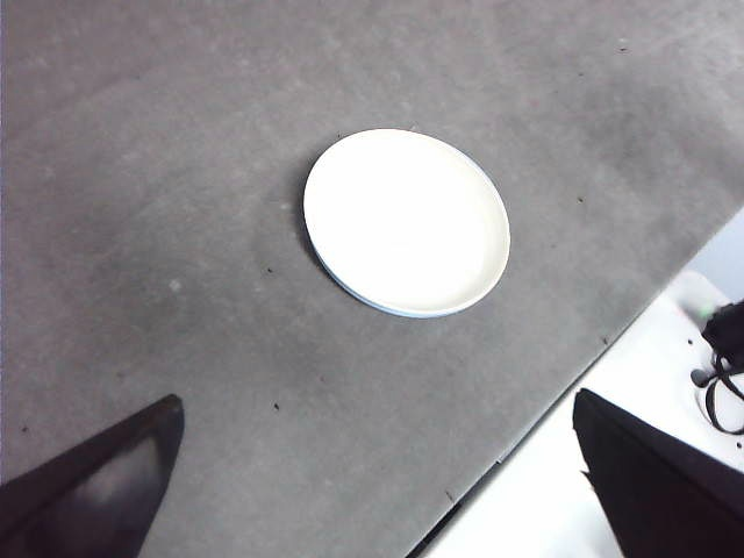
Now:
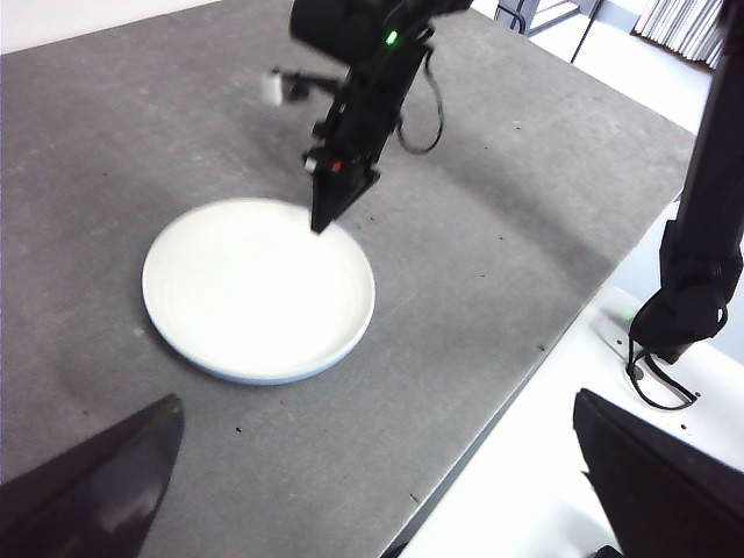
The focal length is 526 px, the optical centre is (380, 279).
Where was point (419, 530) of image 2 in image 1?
[450, 529]
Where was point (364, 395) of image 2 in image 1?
[409, 380]
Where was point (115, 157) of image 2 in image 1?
[151, 54]
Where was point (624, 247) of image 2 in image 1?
[716, 222]
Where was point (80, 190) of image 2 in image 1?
[112, 97]
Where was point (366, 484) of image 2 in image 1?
[403, 477]
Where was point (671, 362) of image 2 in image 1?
[740, 370]
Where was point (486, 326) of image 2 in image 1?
[548, 309]
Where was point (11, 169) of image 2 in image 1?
[34, 62]
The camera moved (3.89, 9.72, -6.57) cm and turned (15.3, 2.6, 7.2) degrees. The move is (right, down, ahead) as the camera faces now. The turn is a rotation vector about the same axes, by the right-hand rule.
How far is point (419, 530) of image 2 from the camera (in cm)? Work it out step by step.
In image 1: (450, 529)
Lens distortion: small
With the camera's turn undone = (450, 529) rotated by (-15.3, -2.6, -7.2) degrees = (483, 716)
Disparity in y = 716 - 530 = 186 px
Pixels from centre = 716 - 279 = 437 px
Depth = (focal length * move down - pixels from centre * move ahead) / disparity = (526 * 9.72 - 437 * (-6.57)) / 186 = (5112.72 - (-2871.09)) / 186 = 7983.81 / 186 = 42.9 cm
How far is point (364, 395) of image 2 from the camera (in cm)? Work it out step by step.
In image 1: (409, 380)
Lens distortion: small
With the camera's turn undone = (409, 380) rotated by (-15.3, -2.6, -7.2) degrees = (410, 533)
Disparity in y = 533 - 395 = 138 px
Pixels from centre = 533 - 279 = 254 px
Depth = (focal length * move down - pixels from centre * move ahead) / disparity = (526 * 9.72 - 254 * (-6.57)) / 138 = (5112.72 - (-1668.78)) / 138 = 6781.5 / 138 = 49.1 cm
